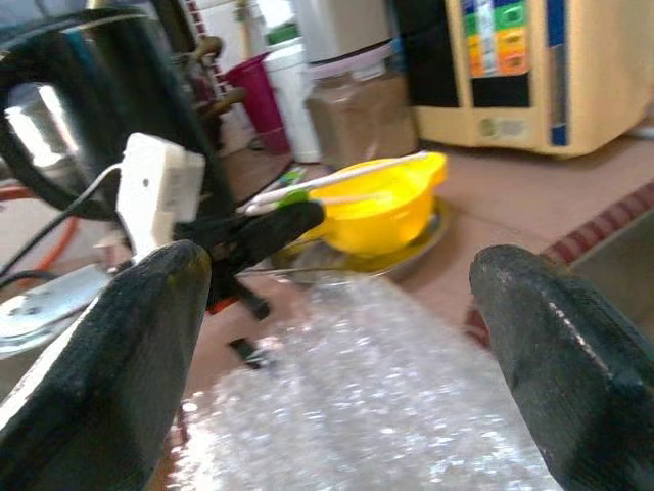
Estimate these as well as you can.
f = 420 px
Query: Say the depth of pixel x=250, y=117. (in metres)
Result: It's roughly 0.736m from the lens.
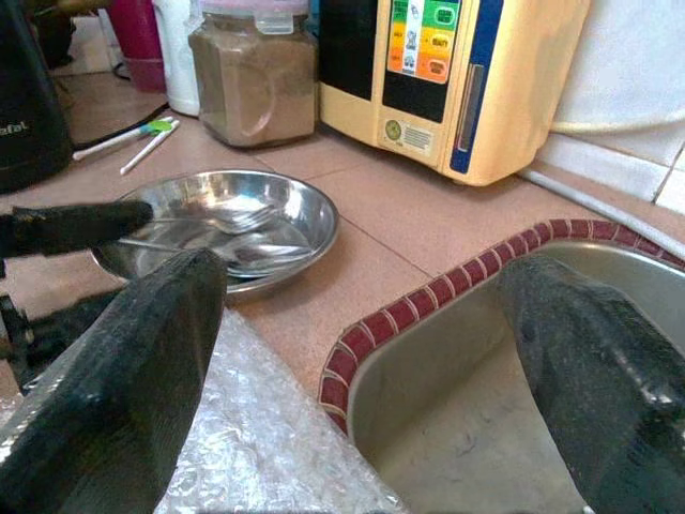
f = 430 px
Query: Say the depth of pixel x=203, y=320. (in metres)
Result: It's roughly 0.085m from the lens.
